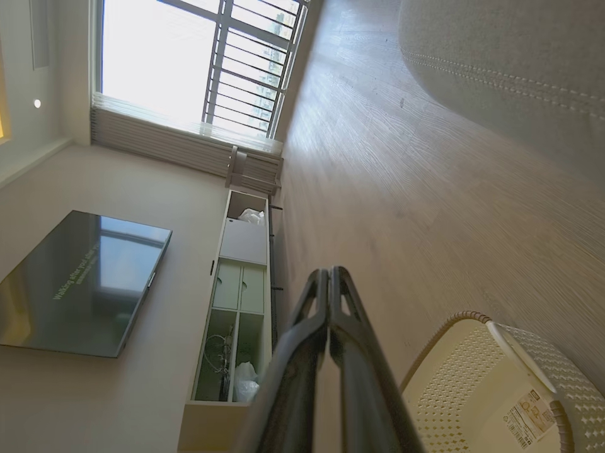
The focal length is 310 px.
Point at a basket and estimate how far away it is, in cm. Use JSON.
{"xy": [500, 397], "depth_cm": 50.2}
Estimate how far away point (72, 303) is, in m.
1.786
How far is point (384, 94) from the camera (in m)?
1.234
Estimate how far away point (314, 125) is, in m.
2.341
